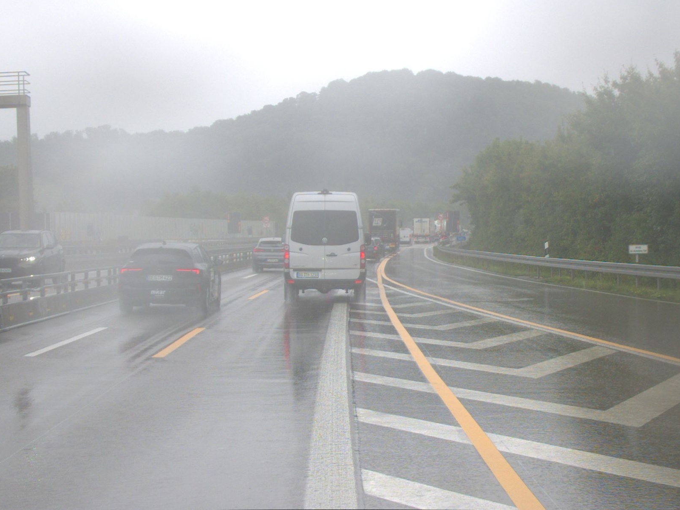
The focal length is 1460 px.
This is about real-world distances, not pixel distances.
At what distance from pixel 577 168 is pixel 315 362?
38.4m

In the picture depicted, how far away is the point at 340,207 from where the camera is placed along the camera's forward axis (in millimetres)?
33815

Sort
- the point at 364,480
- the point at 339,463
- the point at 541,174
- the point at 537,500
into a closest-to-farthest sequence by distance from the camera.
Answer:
the point at 537,500 < the point at 364,480 < the point at 339,463 < the point at 541,174

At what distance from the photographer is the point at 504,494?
8838 millimetres

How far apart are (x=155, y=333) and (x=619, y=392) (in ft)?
57.4

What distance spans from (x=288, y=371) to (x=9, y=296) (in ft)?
35.8

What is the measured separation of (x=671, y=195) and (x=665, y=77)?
4378 millimetres

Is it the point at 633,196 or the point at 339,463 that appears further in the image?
the point at 633,196

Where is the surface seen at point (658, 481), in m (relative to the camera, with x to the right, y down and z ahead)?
(2.02, 1.43, 9.25)

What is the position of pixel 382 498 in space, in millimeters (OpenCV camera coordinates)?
(251, 1422, 8553)

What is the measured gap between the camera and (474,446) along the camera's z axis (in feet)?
36.2

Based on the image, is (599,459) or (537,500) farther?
(599,459)

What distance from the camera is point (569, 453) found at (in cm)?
1045

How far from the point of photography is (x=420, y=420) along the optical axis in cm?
1212

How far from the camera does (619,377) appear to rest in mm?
40998

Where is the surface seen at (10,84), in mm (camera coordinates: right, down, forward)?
(-14558, -7492, 64346)

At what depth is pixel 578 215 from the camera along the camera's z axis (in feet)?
214

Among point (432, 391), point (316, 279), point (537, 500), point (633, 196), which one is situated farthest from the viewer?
point (633, 196)

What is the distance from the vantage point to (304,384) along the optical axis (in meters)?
33.8

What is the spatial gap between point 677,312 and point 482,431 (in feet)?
99.6

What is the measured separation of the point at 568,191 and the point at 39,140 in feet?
76.5

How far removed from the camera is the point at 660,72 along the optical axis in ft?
152

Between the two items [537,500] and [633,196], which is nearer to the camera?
[537,500]
